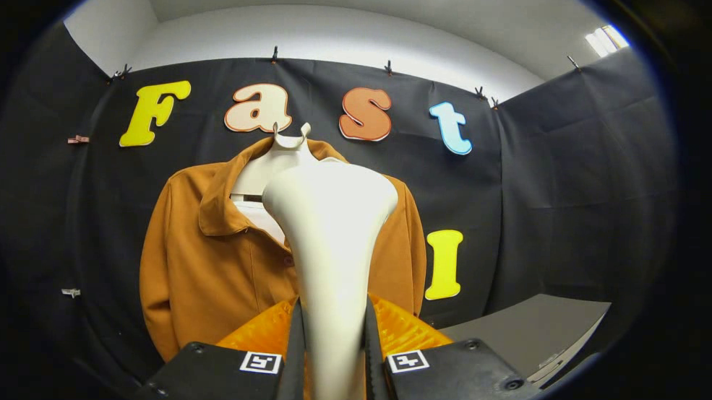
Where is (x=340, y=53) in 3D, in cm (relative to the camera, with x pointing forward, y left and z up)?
(94.1, 5.6, 81.4)

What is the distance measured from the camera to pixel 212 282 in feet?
0.820

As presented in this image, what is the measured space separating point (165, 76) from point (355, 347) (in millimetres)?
1211

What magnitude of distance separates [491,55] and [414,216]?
2.171 m

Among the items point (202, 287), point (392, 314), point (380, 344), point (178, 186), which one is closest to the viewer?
point (380, 344)

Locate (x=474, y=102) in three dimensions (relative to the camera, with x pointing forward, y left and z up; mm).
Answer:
(1043, -643, 585)

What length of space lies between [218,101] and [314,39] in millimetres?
661

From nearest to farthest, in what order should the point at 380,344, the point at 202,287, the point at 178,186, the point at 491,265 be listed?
1. the point at 380,344
2. the point at 202,287
3. the point at 178,186
4. the point at 491,265

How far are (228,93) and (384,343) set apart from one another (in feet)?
3.133

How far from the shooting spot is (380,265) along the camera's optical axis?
31.4 centimetres

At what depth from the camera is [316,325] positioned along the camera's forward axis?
107 millimetres

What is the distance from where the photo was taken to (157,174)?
58.2 centimetres

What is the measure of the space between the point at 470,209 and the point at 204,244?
93.1cm

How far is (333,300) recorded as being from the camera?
11.0cm

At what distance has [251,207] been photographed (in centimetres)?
29.2

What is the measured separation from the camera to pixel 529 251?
83.2 centimetres

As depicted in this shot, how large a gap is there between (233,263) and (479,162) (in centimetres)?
103.2

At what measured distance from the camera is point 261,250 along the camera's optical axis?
0.895ft

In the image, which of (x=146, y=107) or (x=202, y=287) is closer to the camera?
(x=202, y=287)

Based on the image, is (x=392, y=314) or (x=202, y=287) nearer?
(x=392, y=314)

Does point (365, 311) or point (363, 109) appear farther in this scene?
point (363, 109)

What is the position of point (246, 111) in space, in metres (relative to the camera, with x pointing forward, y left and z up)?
(0.715, 0.382, 0.359)

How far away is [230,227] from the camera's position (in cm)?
25.0
